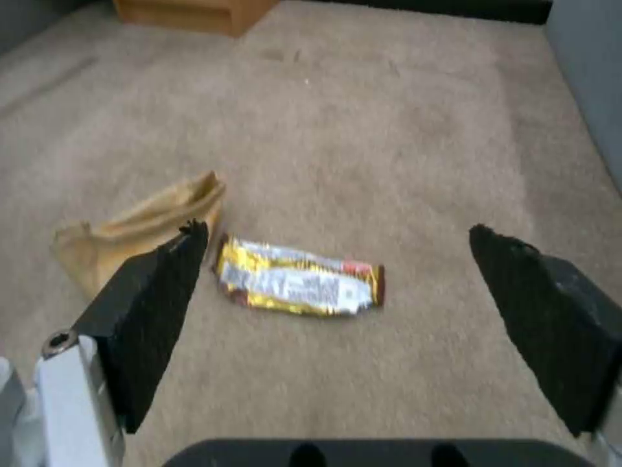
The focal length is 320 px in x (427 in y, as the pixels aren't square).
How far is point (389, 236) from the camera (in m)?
0.436
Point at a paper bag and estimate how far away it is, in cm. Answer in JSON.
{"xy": [138, 224], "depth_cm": 38.4}
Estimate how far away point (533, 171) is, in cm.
51.8
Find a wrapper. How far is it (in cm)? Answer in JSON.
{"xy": [300, 286], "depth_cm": 37.7}
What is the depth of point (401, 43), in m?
0.858
